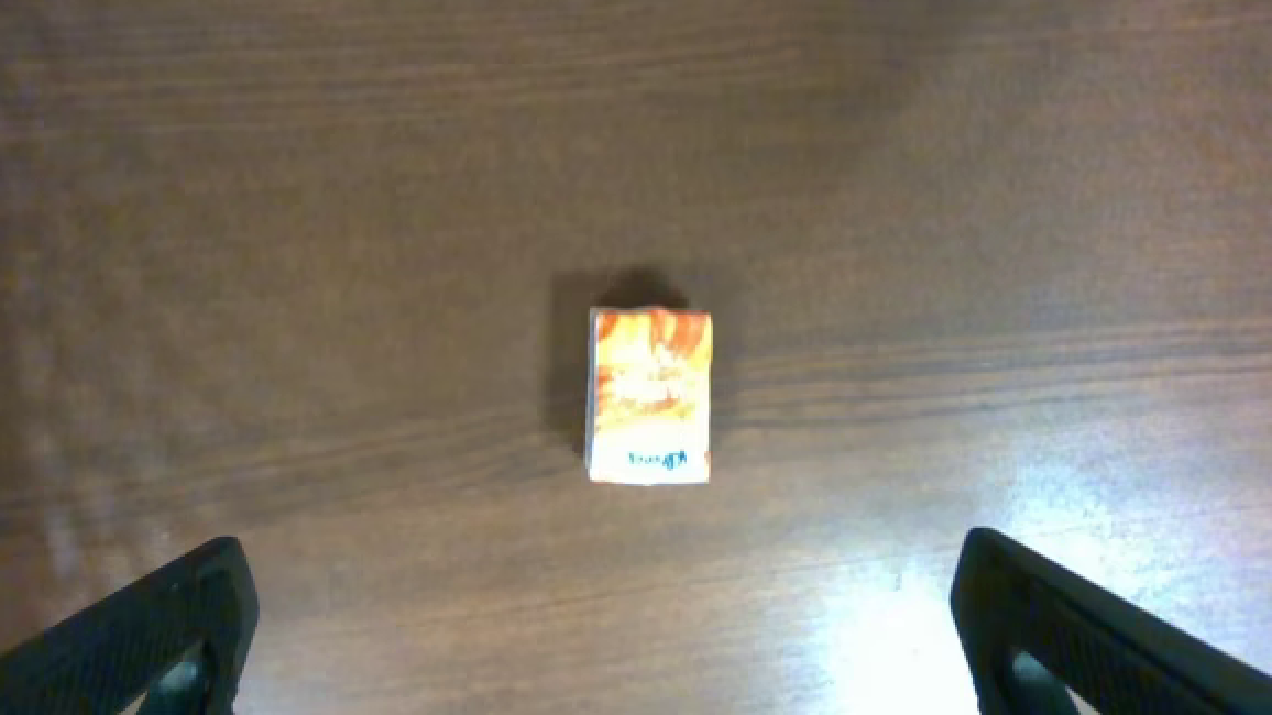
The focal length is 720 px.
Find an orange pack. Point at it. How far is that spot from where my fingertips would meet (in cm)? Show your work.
Where the fingertips would meet: pixel (603, 574), depth ≈ 9.5 cm
Orange pack: pixel (648, 377), depth ≈ 30.7 cm
Forward = object depth − fingertip depth = 30.7 − 9.5 = 21.2 cm
Right of the fingertips ≈ 1.7 cm
Down from the fingertips ≈ -1.0 cm
Distance = √(forward² + right² + down²) = √(21.2² + 1.7² + (-1.0)²) = 21.3 cm
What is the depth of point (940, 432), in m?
0.35
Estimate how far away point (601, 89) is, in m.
0.33
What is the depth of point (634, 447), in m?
0.31
